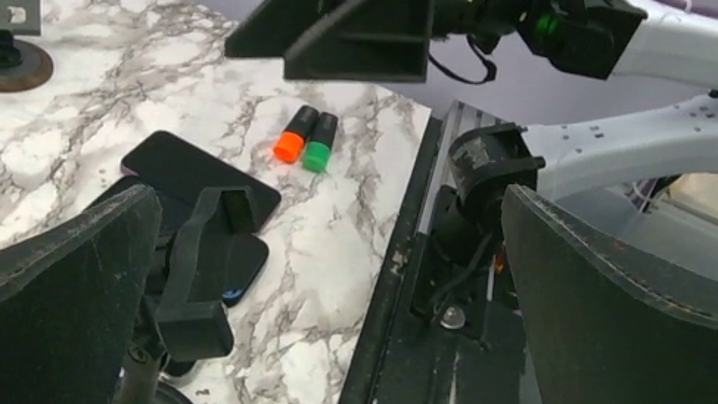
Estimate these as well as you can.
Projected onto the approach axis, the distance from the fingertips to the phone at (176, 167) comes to 246 millimeters.
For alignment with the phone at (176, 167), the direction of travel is left.
